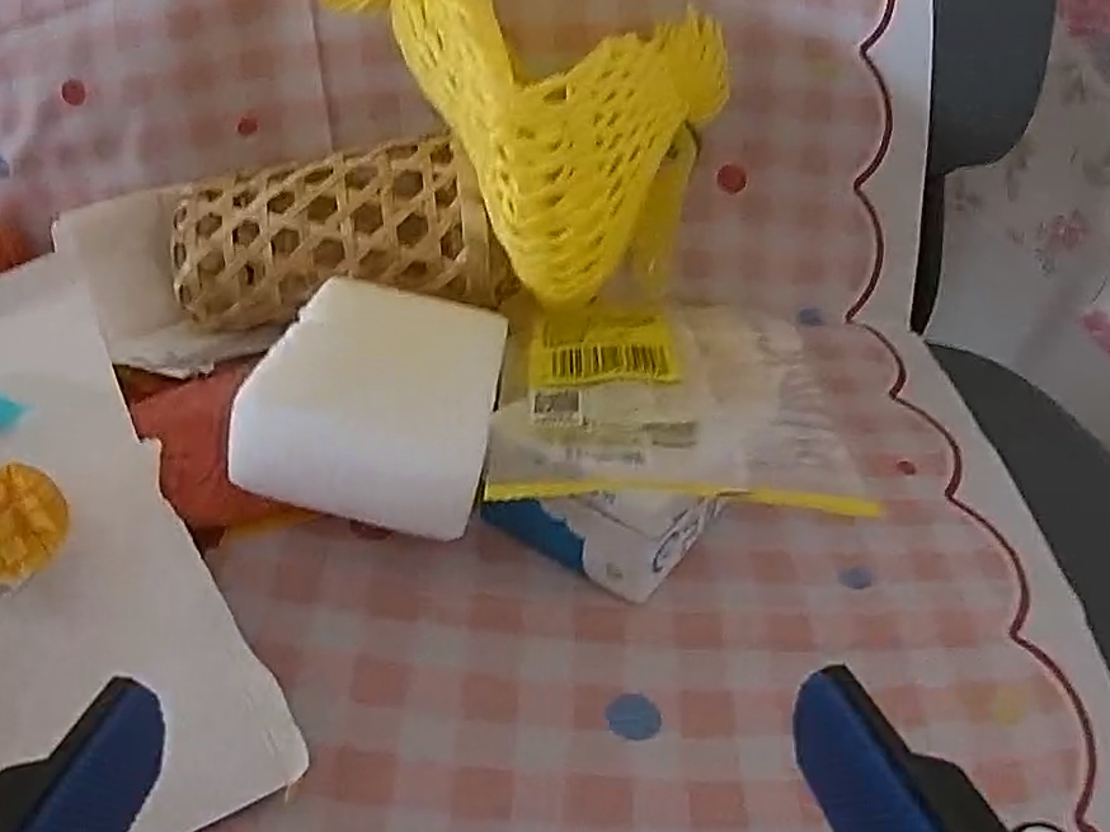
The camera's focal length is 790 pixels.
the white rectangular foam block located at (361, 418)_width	2.7 inches
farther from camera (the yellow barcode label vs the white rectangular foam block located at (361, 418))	the yellow barcode label
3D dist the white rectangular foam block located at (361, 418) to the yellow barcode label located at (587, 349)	3.6 inches
